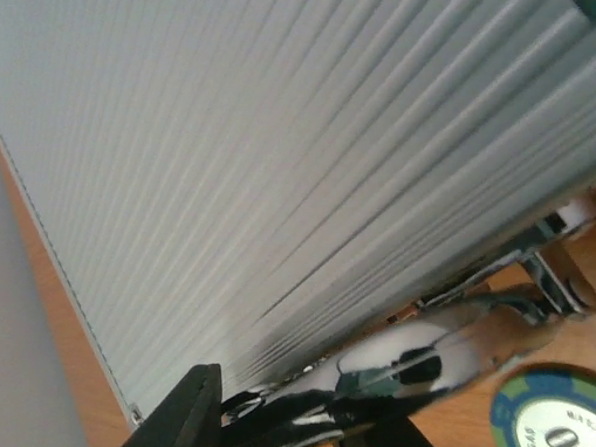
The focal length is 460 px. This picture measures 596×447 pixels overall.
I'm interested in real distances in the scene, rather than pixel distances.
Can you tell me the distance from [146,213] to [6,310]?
0.510 meters

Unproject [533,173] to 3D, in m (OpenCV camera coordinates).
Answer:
(0.024, -0.005, 0.047)

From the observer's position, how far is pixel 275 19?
0.066m

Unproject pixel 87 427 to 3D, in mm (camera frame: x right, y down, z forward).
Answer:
(-229, 222, 481)

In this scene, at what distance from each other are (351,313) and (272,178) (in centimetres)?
2.5

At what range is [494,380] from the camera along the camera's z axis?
0.128 meters

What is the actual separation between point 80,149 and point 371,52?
0.352 feet

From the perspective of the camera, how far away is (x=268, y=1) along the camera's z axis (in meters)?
0.066

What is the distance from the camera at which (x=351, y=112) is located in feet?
0.202

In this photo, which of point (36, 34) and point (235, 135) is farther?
point (36, 34)

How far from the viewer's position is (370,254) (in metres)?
0.065

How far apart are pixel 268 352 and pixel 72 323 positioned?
1.309 feet

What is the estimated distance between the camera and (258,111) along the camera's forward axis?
74 mm

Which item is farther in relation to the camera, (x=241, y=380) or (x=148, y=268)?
(x=148, y=268)

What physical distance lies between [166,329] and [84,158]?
5.7 cm

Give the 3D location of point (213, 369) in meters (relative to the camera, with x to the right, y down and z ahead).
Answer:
(-0.017, 0.028, 0.089)

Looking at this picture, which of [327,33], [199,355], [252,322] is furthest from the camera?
[199,355]

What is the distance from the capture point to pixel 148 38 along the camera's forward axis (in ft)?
0.301

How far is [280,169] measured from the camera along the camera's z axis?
2.90 inches

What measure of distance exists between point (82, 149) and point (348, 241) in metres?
0.100

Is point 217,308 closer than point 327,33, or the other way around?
point 327,33

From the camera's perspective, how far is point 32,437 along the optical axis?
506mm

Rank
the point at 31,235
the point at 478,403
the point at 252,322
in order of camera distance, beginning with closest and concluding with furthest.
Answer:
1. the point at 252,322
2. the point at 478,403
3. the point at 31,235
